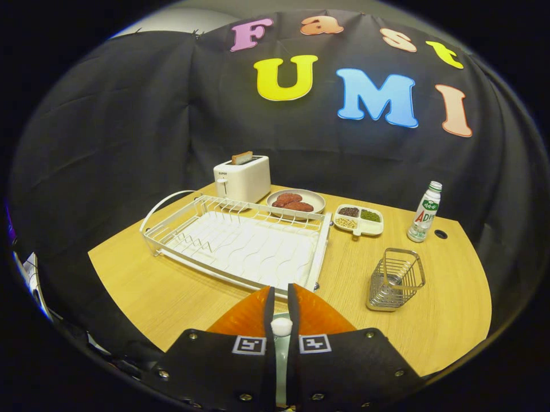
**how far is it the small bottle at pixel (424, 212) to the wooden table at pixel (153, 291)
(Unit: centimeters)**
about 69.9 cm

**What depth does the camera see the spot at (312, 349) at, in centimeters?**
about 5.5 cm

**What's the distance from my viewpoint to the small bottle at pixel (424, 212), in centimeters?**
about 38.7 cm

